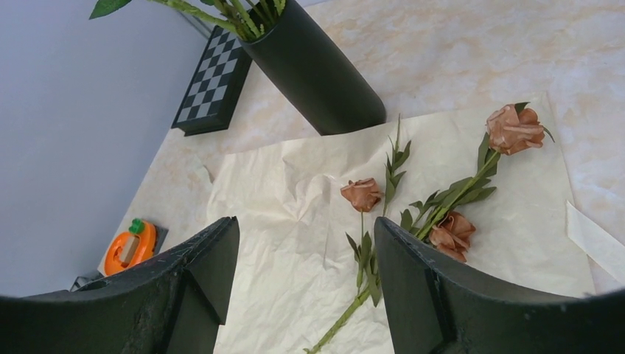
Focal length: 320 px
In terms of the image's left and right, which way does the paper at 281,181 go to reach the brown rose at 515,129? Right
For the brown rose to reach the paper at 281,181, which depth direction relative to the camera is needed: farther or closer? Farther
